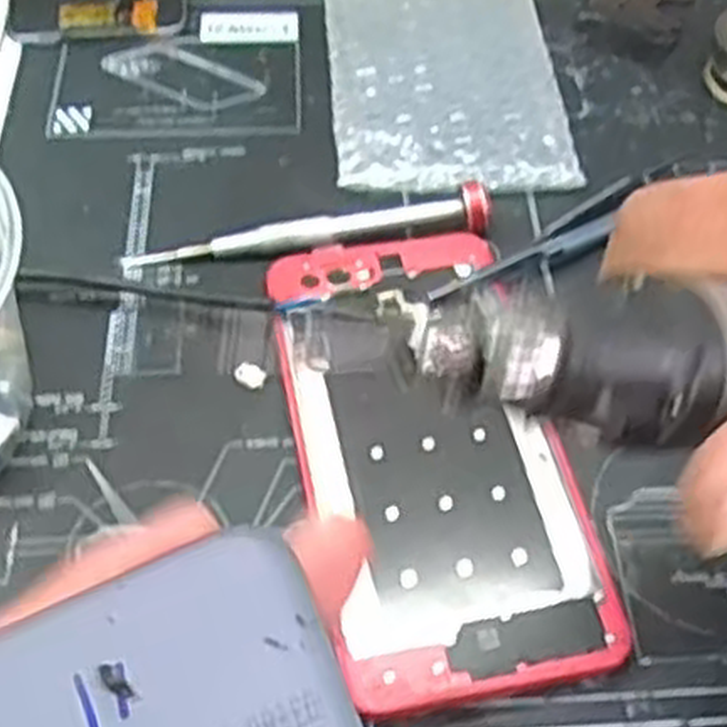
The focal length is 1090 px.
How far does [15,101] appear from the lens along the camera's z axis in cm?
41.3

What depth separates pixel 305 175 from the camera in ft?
1.254

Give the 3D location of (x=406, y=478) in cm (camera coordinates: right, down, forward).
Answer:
(1.2, 3.2, 30.2)

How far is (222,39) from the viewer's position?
43.8 cm

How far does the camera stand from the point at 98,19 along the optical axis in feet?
1.436

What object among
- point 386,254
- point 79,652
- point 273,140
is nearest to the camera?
point 79,652

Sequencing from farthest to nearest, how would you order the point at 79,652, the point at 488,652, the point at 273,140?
the point at 273,140
the point at 488,652
the point at 79,652

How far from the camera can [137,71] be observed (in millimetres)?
425

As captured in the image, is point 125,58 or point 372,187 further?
point 125,58

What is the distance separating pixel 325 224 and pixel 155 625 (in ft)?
0.746

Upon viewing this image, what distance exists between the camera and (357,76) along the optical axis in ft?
1.341

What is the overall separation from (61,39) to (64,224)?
3.97 inches

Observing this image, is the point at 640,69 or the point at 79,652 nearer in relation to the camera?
the point at 79,652

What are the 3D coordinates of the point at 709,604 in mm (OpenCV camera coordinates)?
(93, 65, 289)

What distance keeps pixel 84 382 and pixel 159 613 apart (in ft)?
0.628

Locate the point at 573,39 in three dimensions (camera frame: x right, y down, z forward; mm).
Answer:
(84, -131, 437)

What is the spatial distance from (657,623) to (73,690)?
0.181 meters

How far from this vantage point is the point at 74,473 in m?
0.315

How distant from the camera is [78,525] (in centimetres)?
30.5

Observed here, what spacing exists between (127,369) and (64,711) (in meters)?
0.199

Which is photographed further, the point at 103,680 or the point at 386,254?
the point at 386,254

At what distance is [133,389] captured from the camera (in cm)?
33.3

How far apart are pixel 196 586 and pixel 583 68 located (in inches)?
12.91
